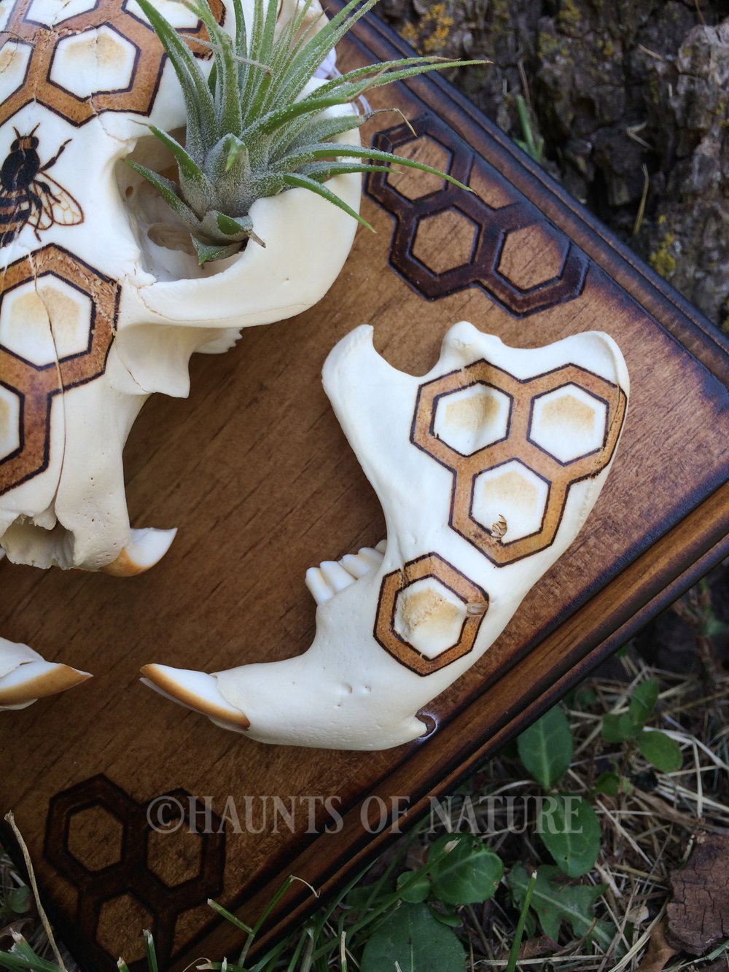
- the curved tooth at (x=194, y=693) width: 8mm
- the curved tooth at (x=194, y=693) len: 24mm
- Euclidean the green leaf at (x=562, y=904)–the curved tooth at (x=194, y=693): 102mm
